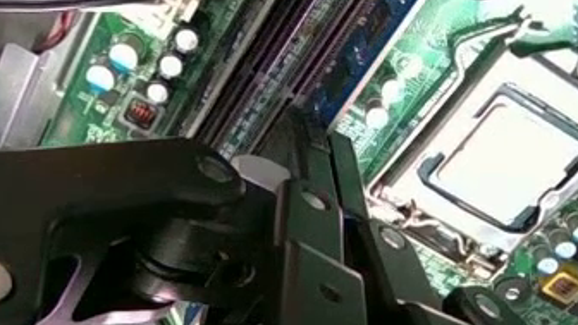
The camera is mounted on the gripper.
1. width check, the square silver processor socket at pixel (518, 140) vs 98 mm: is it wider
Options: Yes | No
No
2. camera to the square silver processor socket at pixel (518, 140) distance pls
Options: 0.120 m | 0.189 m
0.189 m
